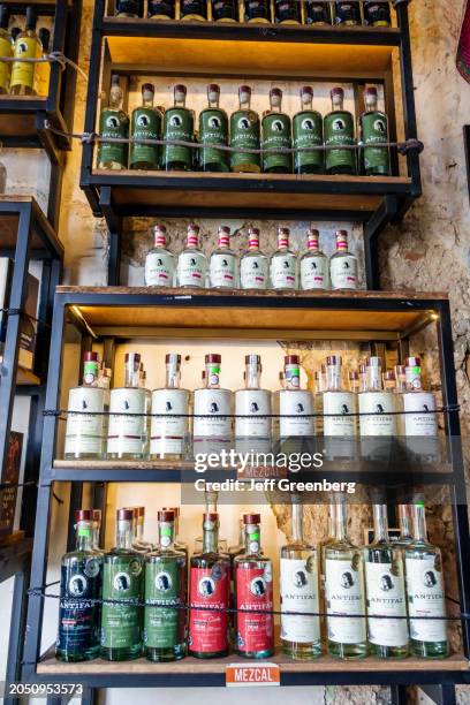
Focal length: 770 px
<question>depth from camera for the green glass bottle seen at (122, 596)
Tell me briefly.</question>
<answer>That's 4.6 feet.</answer>
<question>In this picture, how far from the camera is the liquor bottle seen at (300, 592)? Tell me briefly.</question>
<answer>About 4.6 feet from the camera.</answer>
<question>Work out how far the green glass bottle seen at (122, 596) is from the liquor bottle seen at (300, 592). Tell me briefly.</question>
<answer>Close to 1.1 feet.</answer>
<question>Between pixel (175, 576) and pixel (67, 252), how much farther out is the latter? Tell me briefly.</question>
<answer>That's about 1.4 feet.</answer>
